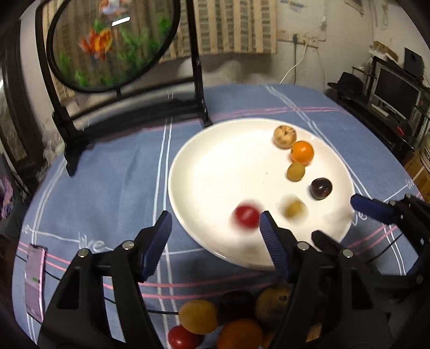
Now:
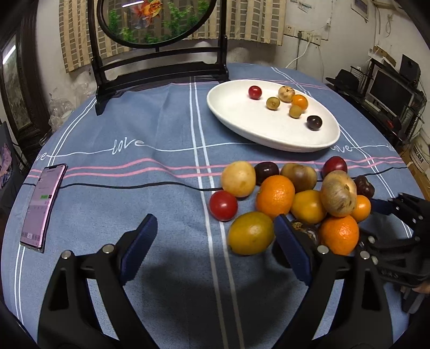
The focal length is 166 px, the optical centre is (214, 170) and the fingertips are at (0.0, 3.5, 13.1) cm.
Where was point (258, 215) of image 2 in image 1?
out of view
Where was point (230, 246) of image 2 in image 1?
out of view
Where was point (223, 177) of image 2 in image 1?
[181, 316]
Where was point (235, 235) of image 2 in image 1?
out of view
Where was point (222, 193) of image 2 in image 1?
[180, 330]
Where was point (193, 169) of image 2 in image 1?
[153, 287]
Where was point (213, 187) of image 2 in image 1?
[175, 311]
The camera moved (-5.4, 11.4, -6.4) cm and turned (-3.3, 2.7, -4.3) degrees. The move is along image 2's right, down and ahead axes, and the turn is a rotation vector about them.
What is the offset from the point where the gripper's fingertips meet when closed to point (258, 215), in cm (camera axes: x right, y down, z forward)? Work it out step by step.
Match in image 1: out of view, so can't triangulate
Depth ≈ 12.9 cm
Right of the camera ≈ 3.6 cm
Down from the camera ≈ 3.7 cm
From the fingertips = (right, down, depth) - fingertips = (3.6, 3.7, 12.9) - (0.0, 3.5, 13.1) = (3.6, 0.2, -0.2) cm
Between the fingers? maybe
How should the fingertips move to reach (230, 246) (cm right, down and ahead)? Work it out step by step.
Match in image 1: out of view, so can't triangulate
Depth ≈ 12.9 cm
Right of the camera ≈ 1.3 cm
Down from the camera ≈ 6.4 cm
From the fingertips = (right, down, depth) - fingertips = (1.3, 6.4, 12.9) - (0.0, 3.5, 13.1) = (1.3, 2.9, -0.2) cm
Between the fingers? no
